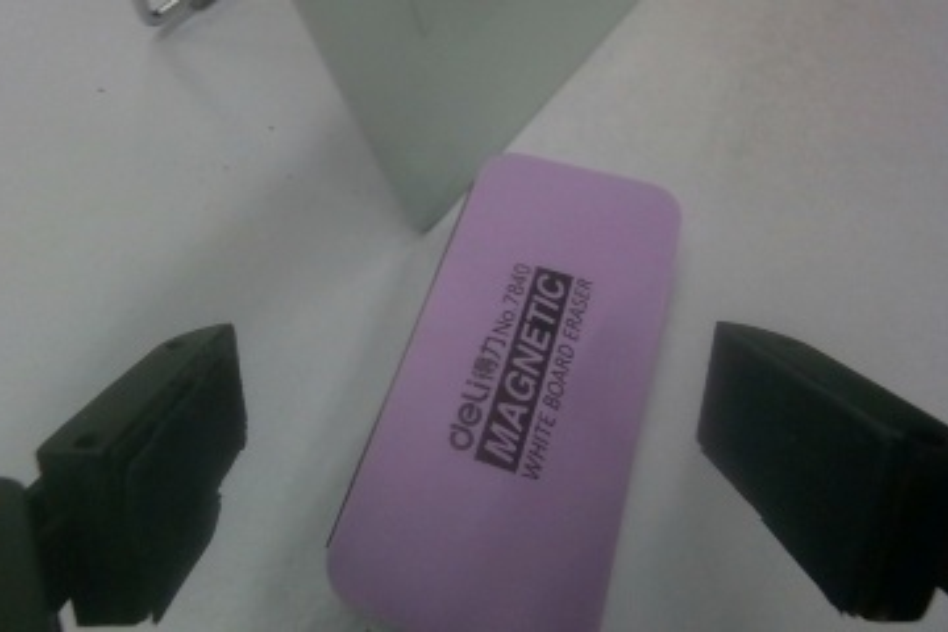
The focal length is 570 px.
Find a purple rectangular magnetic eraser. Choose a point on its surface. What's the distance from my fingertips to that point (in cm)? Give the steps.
Where the fingertips would meet: at (465, 354), depth ≈ 11.4 cm
Purple rectangular magnetic eraser: at (475, 535), depth ≈ 10.8 cm
Ahead = object depth - fingertip depth = 10.8 - 11.4 = -0.6 cm
Right of the fingertips ≈ 0.2 cm
Down from the fingertips ≈ 3.4 cm
Straight-line distance = sqrt(ahead^2 + right^2 + down^2) = sqrt((-0.6)^2 + 0.2^2 + 3.4^2) = 3.5 cm
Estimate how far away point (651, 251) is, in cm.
13.3
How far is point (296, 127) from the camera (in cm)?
19.1
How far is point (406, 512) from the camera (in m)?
0.11
